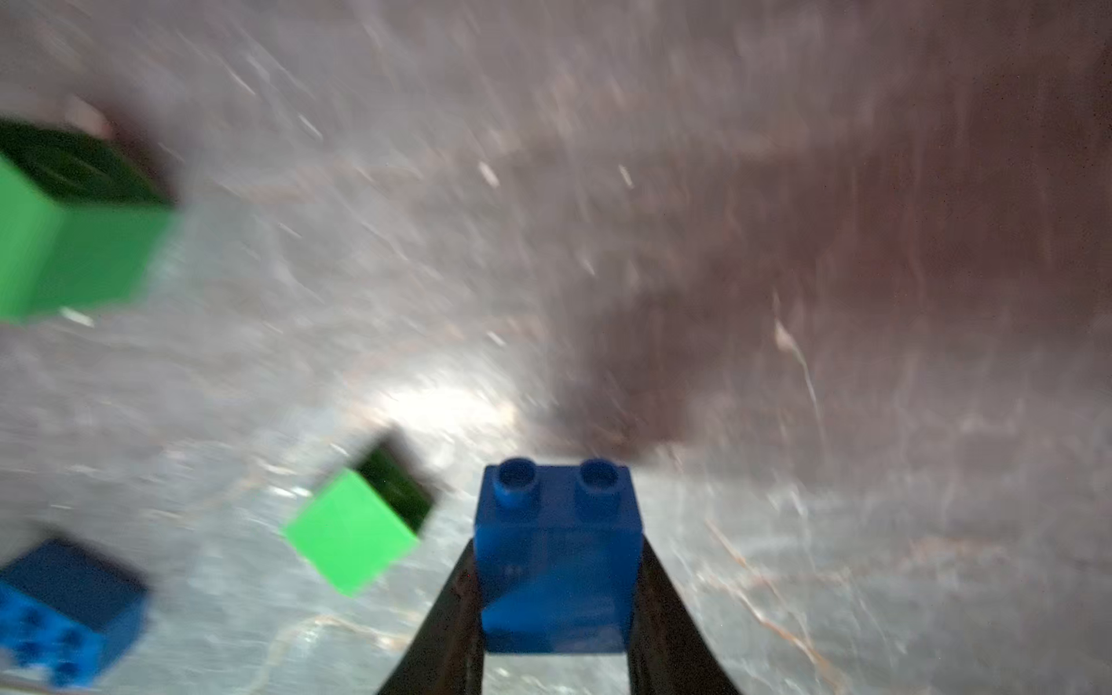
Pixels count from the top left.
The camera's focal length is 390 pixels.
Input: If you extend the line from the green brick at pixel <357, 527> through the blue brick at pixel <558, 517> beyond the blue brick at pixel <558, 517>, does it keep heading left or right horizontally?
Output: right
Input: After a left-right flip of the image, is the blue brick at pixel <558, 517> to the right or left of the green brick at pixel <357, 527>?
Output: left
